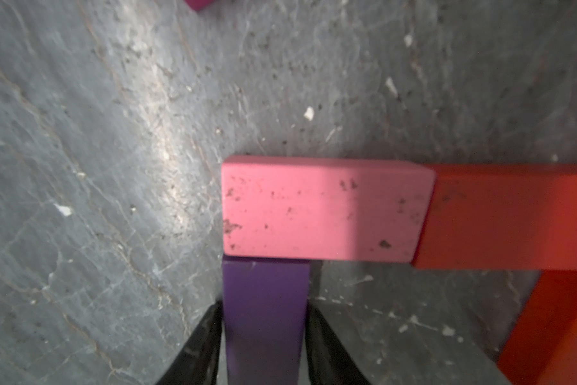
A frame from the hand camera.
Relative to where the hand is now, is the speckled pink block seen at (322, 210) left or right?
Right.
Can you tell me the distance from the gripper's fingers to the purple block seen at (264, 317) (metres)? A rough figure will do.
About 0.02 m.
